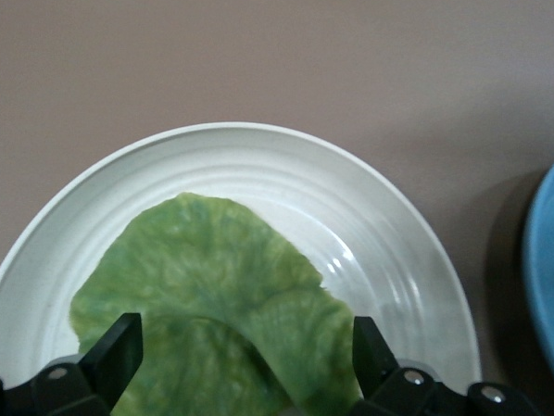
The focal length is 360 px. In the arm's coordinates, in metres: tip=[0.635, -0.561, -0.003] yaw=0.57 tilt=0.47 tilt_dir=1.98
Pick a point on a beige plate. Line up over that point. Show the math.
Beige plate: at (249, 165)
Spot straight below the gripper: (248, 333)
Error right in the picture ≈ 0.000 m
Error up in the picture ≈ 0.081 m
Picture right, in the arm's axes = (cos(yaw), sin(yaw)) = (cos(0.57), sin(0.57)) = (0.842, 0.540)
Picture up, in the arm's axes = (-sin(yaw), cos(yaw)) = (-0.540, 0.842)
Move = error right × picture right + error up × picture up = 0.000 × (0.842, 0.540) + 0.081 × (-0.540, 0.842) = (-0.044, 0.068) m
New position = tip + move = (0.635, -0.561) + (-0.044, 0.068) = (0.591, -0.493) m
Distance to move = √((-0.044)² + 0.068²) = 0.081 m
Lined up to begin with (within 0.02 m)? 0.081 ≥ 0.02, so no
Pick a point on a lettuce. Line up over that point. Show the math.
Lettuce: at (212, 296)
Spot straight below the gripper: (248, 333)
Error right in the picture ≈ -0.016 m
Error up in the picture ≈ 0.015 m
Picture right, in the arm's axes = (cos(yaw), sin(yaw)) = (cos(0.57), sin(0.57)) = (0.842, 0.540)
Picture up, in the arm's axes = (-sin(yaw), cos(yaw)) = (-0.540, 0.842)
Move = error right × picture right + error up × picture up = -0.016 × (0.842, 0.540) + 0.015 × (-0.540, 0.842) = (-0.022, 0.004) m
New position = tip + move = (0.635, -0.561) + (-0.022, 0.004) = (0.613, -0.557) m
Distance to move = √((-0.022)² + 0.004²) = 0.022 m
Lined up to begin with (within 0.02 m)? 0.022 ≥ 0.02, so no
